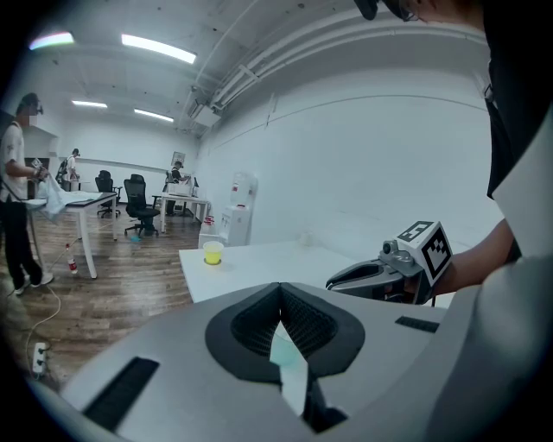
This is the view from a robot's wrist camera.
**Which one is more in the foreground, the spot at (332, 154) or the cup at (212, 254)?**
The cup at (212, 254) is in front.

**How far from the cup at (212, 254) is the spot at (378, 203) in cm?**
Somewhere around 103 cm.

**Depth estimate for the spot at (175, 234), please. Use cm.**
It's about 229 cm away.

